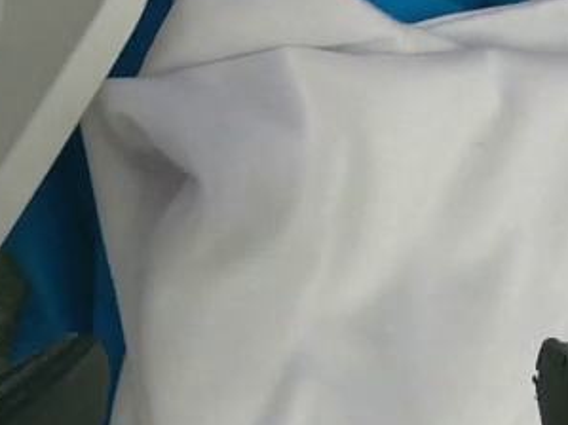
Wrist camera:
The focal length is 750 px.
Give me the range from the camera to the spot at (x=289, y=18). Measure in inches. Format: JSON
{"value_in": 8.3}
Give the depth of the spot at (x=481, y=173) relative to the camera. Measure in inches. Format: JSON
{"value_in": 9.6}
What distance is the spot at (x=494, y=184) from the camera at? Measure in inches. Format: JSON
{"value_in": 9.6}
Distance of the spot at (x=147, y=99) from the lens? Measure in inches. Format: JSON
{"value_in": 7.4}
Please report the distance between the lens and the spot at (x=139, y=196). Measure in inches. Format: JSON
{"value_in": 7.6}
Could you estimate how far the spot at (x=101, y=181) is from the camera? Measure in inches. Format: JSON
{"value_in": 7.6}
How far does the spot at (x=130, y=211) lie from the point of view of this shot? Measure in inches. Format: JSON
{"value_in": 7.6}
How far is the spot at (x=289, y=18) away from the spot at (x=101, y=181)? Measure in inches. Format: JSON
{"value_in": 2.7}
